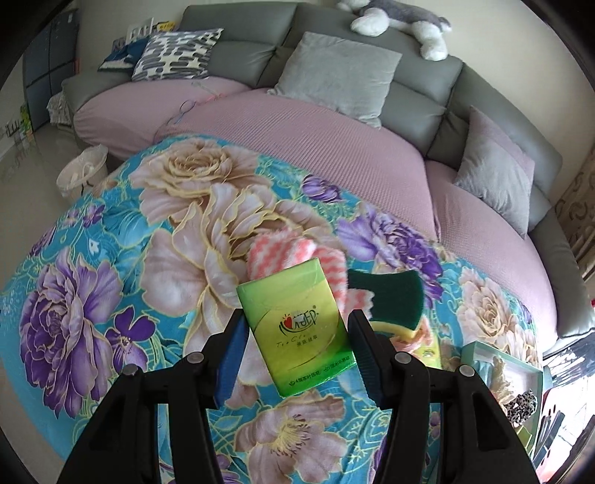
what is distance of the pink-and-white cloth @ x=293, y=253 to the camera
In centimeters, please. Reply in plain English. Measured from the camera, the pink-and-white cloth @ x=293, y=253 is 23.5 cm away.
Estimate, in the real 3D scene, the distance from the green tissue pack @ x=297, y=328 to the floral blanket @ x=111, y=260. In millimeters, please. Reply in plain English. Between the green tissue pack @ x=297, y=328 and the floral blanket @ x=111, y=260, the distance is 262 mm.
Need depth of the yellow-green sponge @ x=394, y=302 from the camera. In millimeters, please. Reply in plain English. The camera sees the yellow-green sponge @ x=394, y=302 at a depth of 208 mm.
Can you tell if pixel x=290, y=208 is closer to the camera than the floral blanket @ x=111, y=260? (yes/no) No.
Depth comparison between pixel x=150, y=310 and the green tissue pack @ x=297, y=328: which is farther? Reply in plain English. Out of pixel x=150, y=310 and the green tissue pack @ x=297, y=328, the one further from the camera is pixel x=150, y=310.
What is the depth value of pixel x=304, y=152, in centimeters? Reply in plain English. From the viewpoint of this photo, pixel x=304, y=152 is 44.6 cm away.
